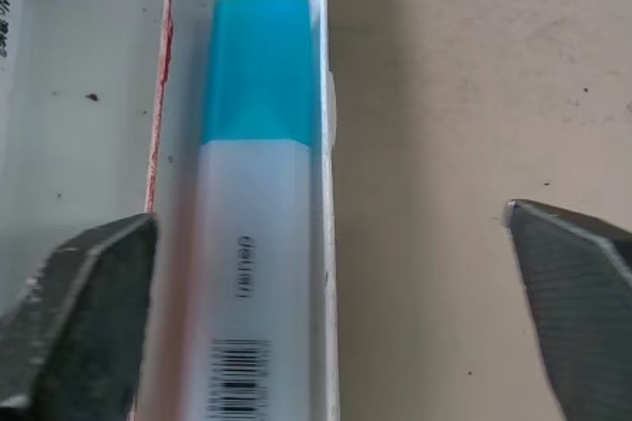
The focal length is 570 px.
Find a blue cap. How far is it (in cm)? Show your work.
Location: (262, 93)
Endpoints: (210, 67), (314, 70)
Span in the image = sqrt((314 - 210)**2 + (70 - 67)**2) = 104 px
Actual span ~ 2.2 cm
Depth = focal length * actual span / span in the image = 570 * 2.2 / 104 = 12.1 cm
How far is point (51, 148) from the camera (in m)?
0.118
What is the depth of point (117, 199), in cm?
12.0
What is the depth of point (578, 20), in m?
0.175
